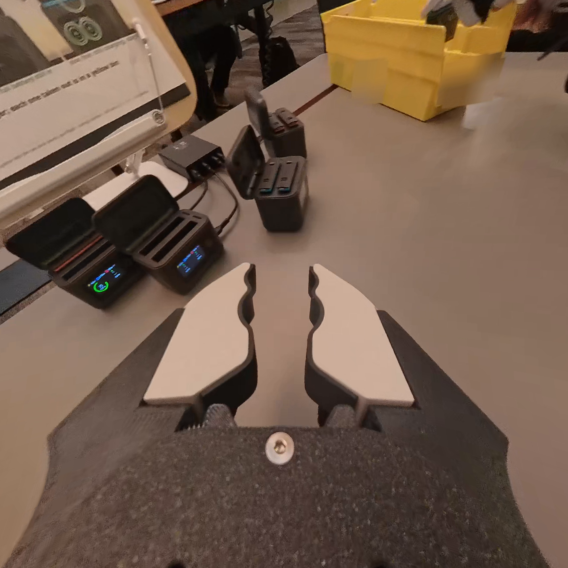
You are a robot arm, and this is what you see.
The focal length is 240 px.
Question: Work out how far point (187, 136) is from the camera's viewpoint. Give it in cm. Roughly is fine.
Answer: Roughly 42cm.

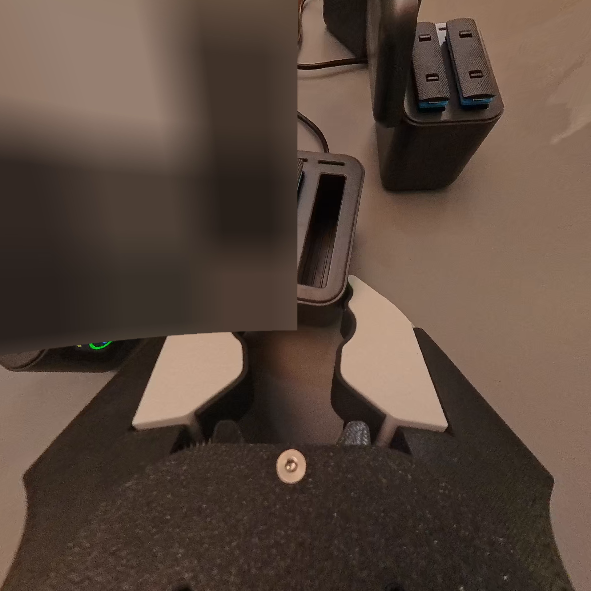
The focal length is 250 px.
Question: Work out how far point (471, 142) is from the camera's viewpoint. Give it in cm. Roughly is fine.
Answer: Roughly 13cm.

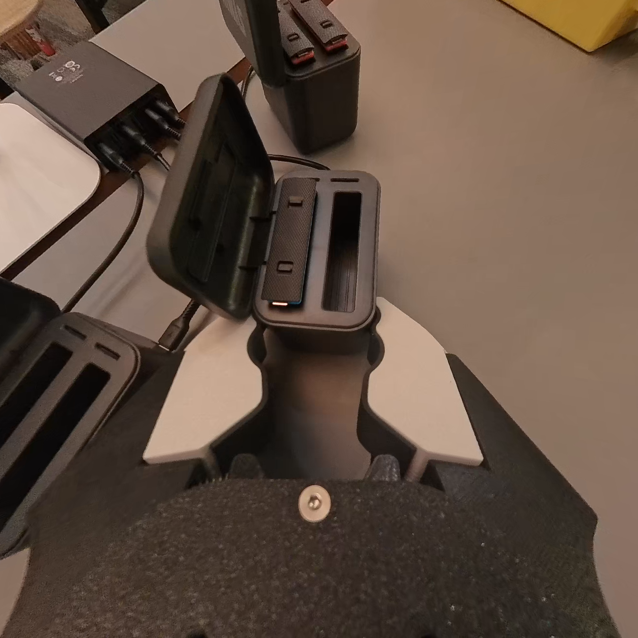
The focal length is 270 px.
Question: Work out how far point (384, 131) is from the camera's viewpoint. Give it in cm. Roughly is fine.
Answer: Roughly 19cm.

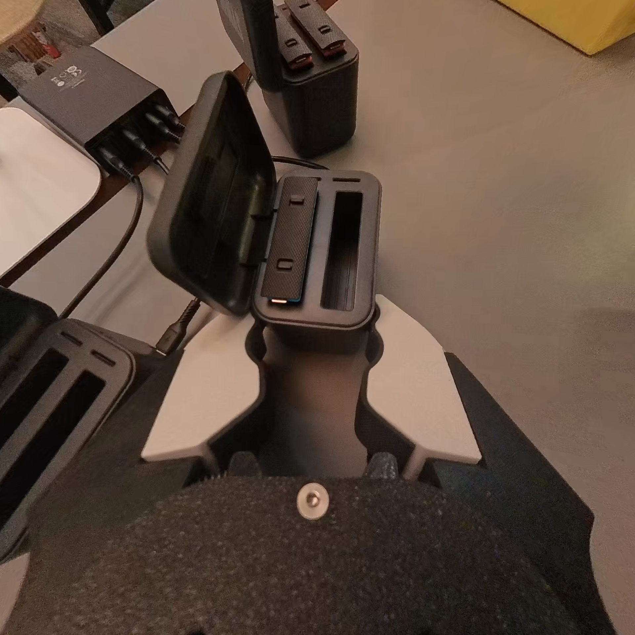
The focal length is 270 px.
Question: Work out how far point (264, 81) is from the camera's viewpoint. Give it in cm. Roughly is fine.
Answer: Roughly 14cm.

